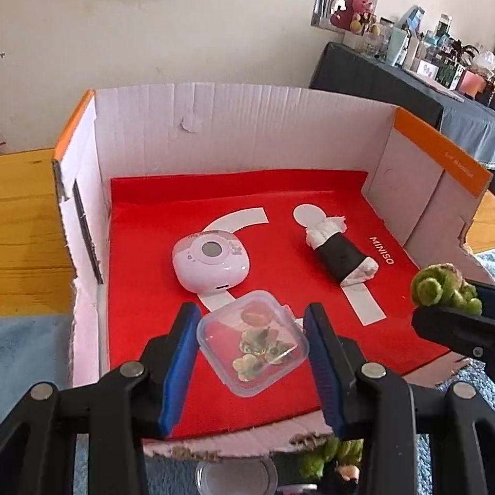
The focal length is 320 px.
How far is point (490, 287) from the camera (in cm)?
12.9
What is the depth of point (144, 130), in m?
0.229
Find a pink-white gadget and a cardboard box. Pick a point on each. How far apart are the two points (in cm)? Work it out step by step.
Pink-white gadget: at (210, 260), depth ≈ 20.5 cm
Cardboard box: at (423, 186), depth ≈ 25.5 cm
Gap in the image plane ≈ 19.4 cm
Depth gap = 25.5 - 20.5 = 5.0 cm
Distance = √(gap in the image plane² + depth gap²) = √(19.4² + 5.0²) = 20.0 cm
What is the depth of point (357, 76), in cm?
100.6
